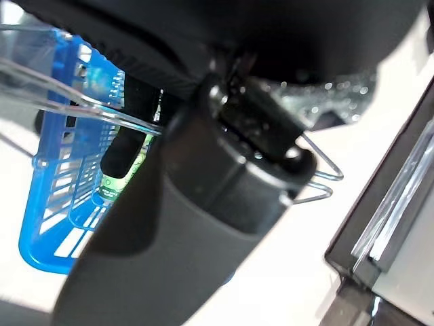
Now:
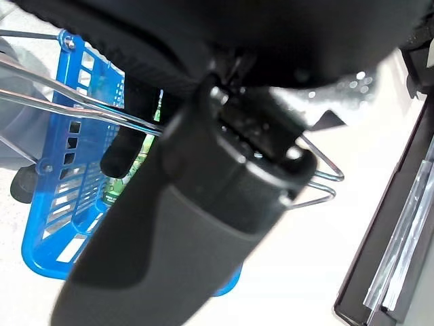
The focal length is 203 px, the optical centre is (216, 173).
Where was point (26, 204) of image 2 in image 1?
hidden
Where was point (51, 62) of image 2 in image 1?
hidden
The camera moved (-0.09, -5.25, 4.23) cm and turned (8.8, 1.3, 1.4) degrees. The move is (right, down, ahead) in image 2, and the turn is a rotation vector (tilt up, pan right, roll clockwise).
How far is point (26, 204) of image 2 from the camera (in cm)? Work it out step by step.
In image 1: hidden, so can't triangulate
Depth ≈ 38.7 cm
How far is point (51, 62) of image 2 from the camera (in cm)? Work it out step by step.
In image 1: hidden, so can't triangulate
Depth ≈ 39.2 cm
